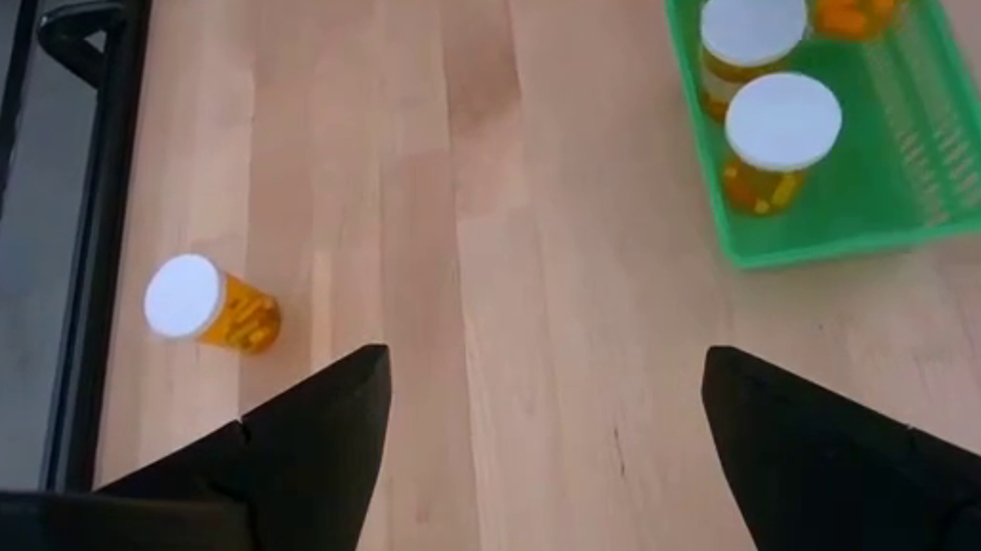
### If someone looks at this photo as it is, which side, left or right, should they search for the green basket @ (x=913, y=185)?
right

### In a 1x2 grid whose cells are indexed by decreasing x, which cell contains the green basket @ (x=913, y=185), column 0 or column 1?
column 0

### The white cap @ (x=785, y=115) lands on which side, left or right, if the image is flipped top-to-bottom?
right

